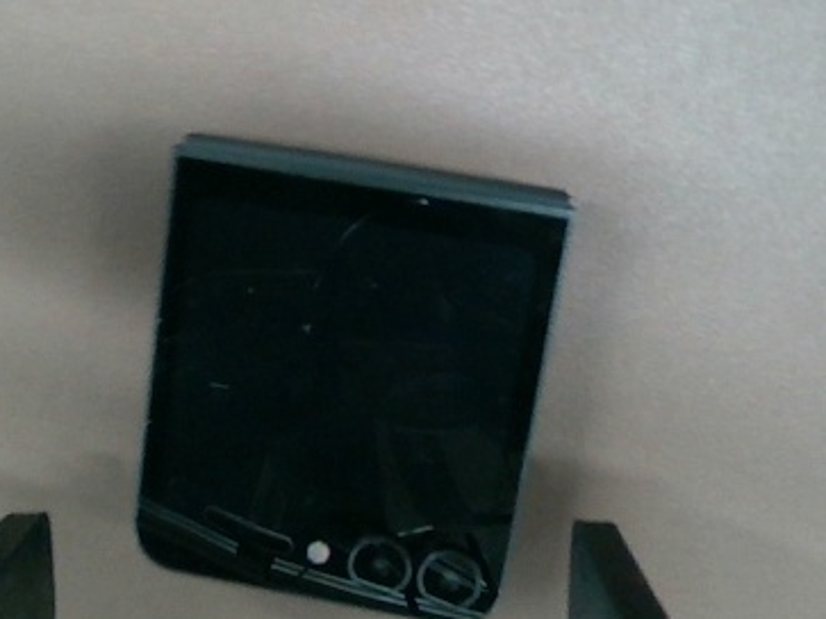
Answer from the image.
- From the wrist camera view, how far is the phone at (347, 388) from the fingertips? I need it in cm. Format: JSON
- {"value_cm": 2.9}
